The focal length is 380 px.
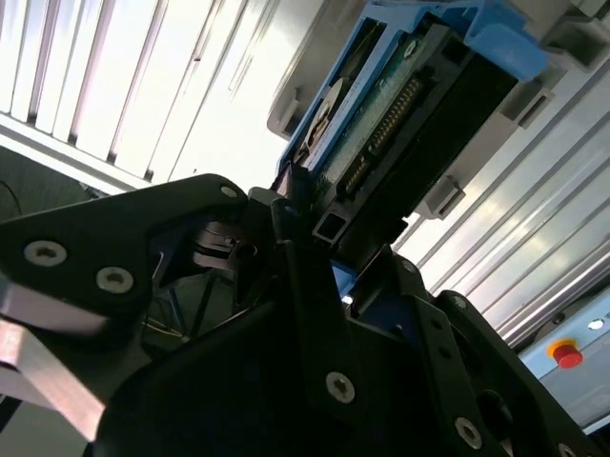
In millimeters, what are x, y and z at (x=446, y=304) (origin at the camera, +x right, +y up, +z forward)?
(46, -25, 122)

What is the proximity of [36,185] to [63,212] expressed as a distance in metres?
1.555

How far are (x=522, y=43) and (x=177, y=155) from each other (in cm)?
34.8

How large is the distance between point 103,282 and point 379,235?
82mm

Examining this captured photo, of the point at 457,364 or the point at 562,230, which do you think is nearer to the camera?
the point at 457,364

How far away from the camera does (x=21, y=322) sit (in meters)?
0.065

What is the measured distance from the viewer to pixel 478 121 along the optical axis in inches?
4.03

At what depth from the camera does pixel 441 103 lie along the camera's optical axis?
0.101 meters

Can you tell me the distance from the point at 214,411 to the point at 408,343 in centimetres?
5.4

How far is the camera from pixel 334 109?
17.7 cm

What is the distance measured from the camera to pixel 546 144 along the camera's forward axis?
0.371 m

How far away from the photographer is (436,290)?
0.476 meters

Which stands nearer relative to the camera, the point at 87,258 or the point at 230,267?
the point at 87,258

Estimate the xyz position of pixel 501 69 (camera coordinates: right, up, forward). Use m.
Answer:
(0.051, 0.040, 0.096)

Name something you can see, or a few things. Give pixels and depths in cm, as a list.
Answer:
- disk [400, 105]: 10.6 cm

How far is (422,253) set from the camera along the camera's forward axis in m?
0.445

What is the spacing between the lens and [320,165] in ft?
0.496

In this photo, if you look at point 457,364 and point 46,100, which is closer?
point 457,364
